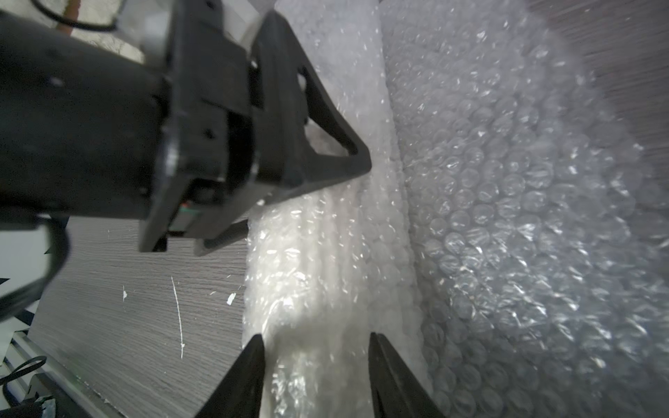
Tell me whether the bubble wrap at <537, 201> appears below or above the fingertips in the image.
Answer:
Above.
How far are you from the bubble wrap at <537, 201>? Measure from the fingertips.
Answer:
~11.6 cm.
